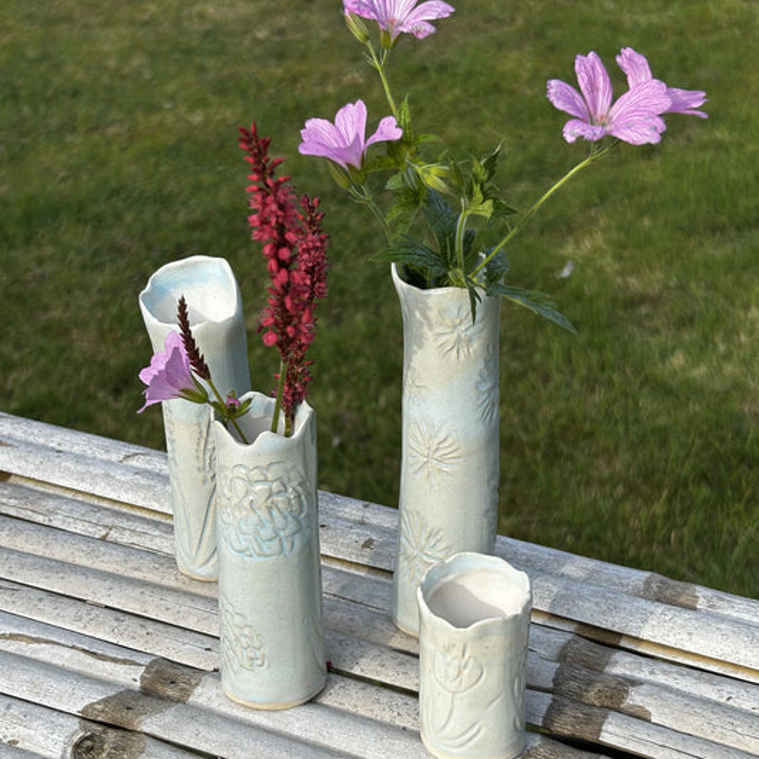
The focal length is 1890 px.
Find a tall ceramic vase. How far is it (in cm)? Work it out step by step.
Location: (446, 436)
Edges: (417, 632), (454, 288)
Apparent size = √((454 - 417)² + (632 - 288)²) = 346 px
Actual size ≈ 12.9 cm
Distance from the camera = focal length · actual size / apparent size = 1890 · 12.9 / 346 = 70.5 cm
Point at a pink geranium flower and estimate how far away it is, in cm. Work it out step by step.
Location: (601, 107)
Edges: (548, 90), (665, 124)
Apparent size = √((665 - 548)² + (124 - 90)²) = 122 px
Actual size ≈ 4.1 cm
Distance from the camera = focal length · actual size / apparent size = 1890 · 4.1 / 122 = 63.5 cm
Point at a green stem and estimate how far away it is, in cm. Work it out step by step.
Location: (543, 200)
Edges: (472, 272), (617, 140)
Apparent size = √((617 - 472)² + (272 - 140)²) = 196 px
Actual size ≈ 6.7 cm
Distance from the camera = focal length · actual size / apparent size = 1890 · 6.7 / 196 = 64.6 cm
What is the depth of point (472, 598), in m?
0.69
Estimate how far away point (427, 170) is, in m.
0.66
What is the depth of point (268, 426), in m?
0.69
